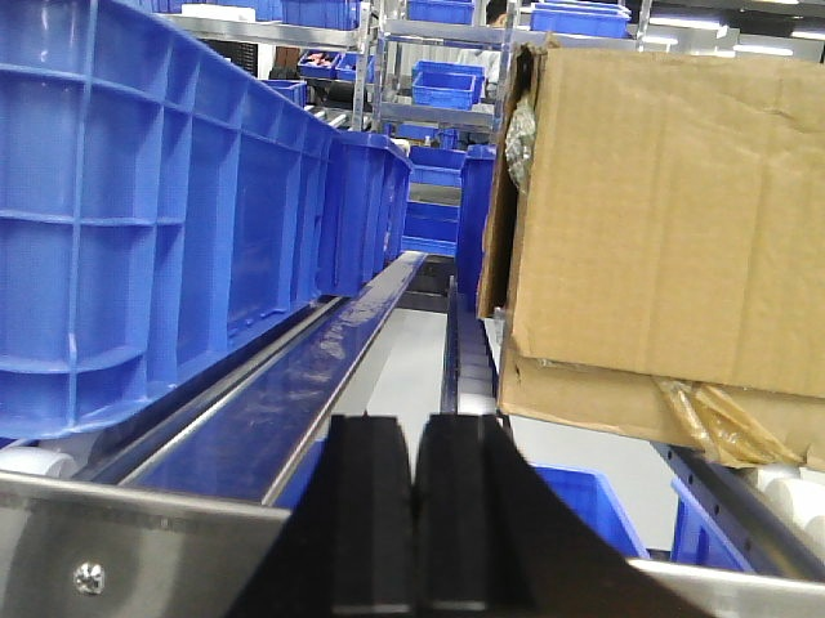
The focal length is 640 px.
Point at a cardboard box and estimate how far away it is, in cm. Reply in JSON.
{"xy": [670, 219], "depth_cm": 31.5}
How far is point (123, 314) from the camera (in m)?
0.268
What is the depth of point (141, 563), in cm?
20.3
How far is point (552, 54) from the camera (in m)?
0.315
